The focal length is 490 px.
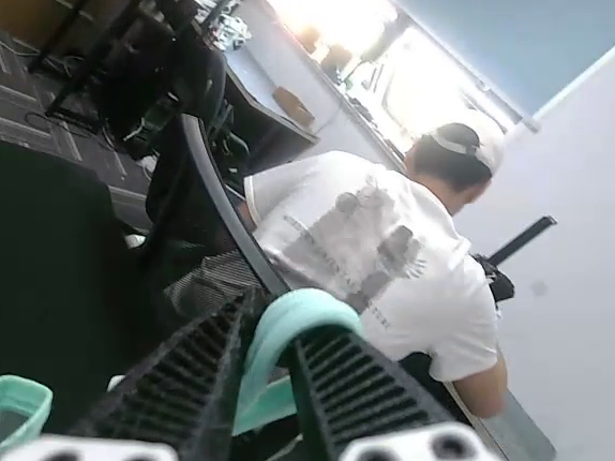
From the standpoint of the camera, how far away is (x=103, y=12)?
86.86 inches

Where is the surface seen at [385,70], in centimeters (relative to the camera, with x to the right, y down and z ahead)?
(38.0, -78.4, 236.2)

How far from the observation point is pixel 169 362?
0.325 ft

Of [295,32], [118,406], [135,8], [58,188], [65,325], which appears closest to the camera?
[118,406]

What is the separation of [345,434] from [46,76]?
248.6 cm

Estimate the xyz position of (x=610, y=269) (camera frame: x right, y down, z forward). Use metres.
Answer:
(1.094, 0.141, 1.780)

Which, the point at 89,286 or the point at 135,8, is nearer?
the point at 89,286

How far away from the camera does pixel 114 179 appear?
1.968m

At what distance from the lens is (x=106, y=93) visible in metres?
2.251

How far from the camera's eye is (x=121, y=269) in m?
0.673

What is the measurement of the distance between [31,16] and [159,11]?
62.8cm

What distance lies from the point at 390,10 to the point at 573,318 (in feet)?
5.318

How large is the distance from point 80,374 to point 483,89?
204.5 cm

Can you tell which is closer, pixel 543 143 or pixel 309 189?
pixel 309 189

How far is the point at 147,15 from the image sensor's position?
1.910m

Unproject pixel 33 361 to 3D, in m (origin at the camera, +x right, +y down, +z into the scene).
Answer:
(-0.269, 0.129, 0.482)

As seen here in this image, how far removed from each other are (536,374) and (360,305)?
4.643ft

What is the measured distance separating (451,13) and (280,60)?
912 millimetres

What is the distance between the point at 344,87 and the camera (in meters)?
2.446

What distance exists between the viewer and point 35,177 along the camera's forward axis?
2.208 feet

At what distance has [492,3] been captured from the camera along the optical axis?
2126mm

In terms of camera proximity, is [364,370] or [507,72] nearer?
[364,370]

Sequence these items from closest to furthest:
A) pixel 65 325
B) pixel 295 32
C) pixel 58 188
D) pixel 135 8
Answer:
pixel 65 325
pixel 58 188
pixel 135 8
pixel 295 32
